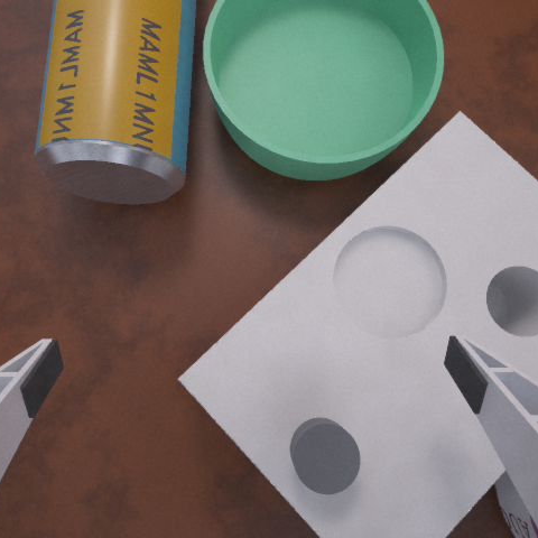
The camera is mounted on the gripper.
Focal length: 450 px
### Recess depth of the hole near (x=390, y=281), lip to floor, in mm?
4

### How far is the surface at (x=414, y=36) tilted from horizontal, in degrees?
83

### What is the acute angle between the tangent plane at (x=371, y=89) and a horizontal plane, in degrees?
0

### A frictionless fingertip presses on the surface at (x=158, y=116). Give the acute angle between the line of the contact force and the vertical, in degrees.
48

